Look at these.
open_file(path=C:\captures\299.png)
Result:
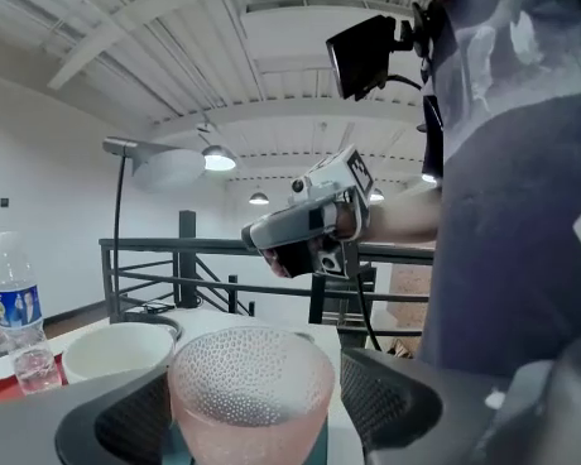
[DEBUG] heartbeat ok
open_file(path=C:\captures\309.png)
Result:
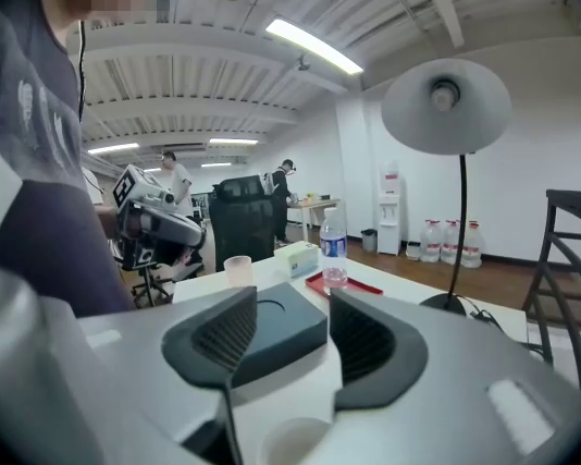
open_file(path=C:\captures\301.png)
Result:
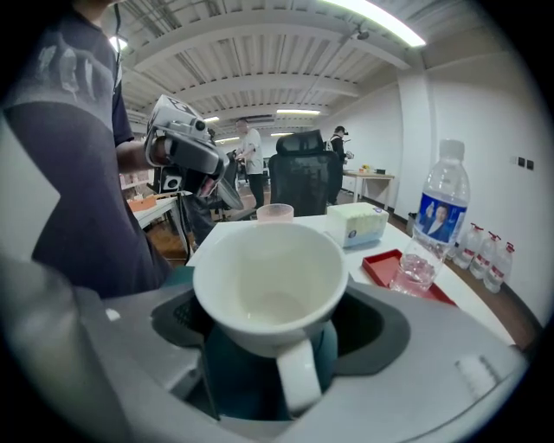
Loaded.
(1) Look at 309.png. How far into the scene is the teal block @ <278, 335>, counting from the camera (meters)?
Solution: 0.24m
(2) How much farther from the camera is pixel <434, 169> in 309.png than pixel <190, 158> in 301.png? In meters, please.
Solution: 1.52m
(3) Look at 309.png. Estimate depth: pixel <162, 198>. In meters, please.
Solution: 0.24m
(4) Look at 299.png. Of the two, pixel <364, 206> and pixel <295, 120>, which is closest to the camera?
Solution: Pixel <364, 206>
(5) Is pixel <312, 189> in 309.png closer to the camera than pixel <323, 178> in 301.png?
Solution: No
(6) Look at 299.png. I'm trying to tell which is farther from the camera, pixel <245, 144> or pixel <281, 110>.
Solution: Pixel <245, 144>
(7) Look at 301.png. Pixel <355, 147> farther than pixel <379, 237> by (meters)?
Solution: 2.51m
